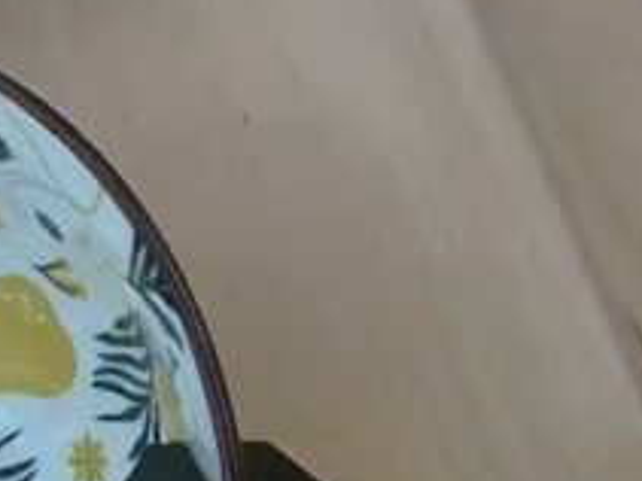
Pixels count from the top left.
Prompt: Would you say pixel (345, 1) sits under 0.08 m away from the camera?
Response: no

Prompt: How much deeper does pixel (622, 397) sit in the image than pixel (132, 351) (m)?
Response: Close to 0.029 m.

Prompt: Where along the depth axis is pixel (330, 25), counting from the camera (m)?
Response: About 0.178 m from the camera.

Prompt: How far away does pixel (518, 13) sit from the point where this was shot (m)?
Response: 0.322 m, roughly.

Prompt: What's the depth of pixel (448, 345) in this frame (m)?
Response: Somewhere near 0.161 m.

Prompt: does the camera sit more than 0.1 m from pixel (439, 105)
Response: yes

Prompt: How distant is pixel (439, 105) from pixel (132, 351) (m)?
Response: The distance is about 0.072 m.

